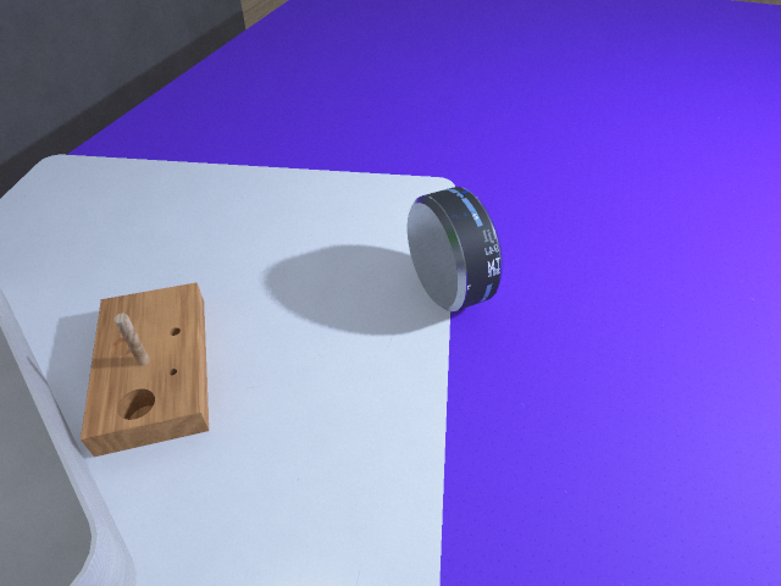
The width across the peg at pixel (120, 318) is 0.8 cm.
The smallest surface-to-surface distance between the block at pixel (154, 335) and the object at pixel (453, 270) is 15.9 cm.
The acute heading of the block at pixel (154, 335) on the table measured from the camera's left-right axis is 75 degrees.
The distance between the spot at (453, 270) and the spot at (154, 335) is 20.3 cm.
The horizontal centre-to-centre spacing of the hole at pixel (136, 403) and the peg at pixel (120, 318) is 3.2 cm.
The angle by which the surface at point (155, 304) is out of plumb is 90 degrees.
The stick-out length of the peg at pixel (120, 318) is 4.1 cm.
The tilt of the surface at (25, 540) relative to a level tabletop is 0 degrees.
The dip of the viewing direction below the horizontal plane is 45 degrees.
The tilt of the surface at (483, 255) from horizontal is 58 degrees.
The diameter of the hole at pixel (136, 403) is 2.2 cm.
